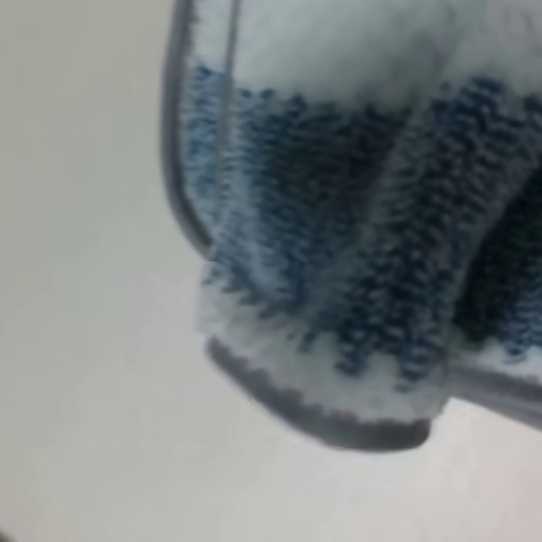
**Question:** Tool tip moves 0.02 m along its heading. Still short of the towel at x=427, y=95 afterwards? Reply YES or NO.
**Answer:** YES.

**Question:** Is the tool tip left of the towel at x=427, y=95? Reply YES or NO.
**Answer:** YES.

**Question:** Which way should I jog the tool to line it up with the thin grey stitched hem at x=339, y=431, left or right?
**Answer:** right

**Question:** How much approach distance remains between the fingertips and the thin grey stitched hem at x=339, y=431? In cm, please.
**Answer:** 1.2

